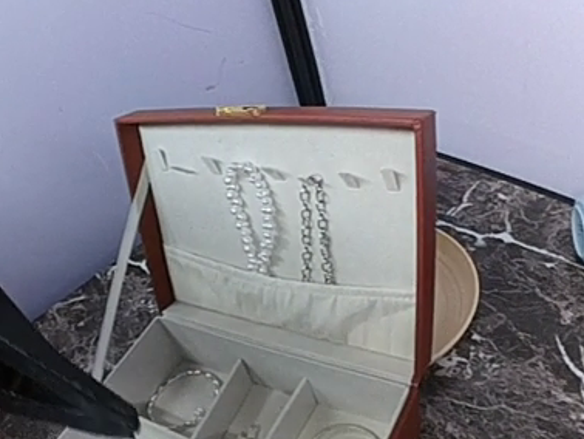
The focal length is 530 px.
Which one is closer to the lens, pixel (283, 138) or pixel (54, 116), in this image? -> pixel (283, 138)
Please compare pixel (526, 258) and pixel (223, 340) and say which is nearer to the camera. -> pixel (223, 340)
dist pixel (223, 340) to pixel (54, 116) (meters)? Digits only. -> 0.355
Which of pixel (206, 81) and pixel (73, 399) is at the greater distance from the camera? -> pixel (206, 81)
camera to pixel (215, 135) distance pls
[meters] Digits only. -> 0.351
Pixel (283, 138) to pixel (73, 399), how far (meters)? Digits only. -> 0.213
